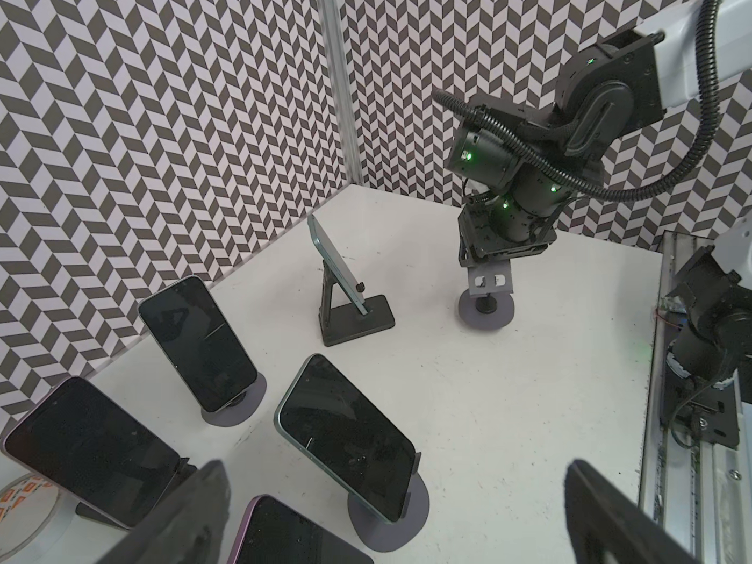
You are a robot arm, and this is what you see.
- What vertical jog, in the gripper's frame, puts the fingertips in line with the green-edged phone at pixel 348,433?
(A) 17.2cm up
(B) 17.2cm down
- B
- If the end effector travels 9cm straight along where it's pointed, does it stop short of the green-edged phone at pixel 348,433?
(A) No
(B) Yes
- B
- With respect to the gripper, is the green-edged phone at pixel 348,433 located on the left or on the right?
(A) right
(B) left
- B
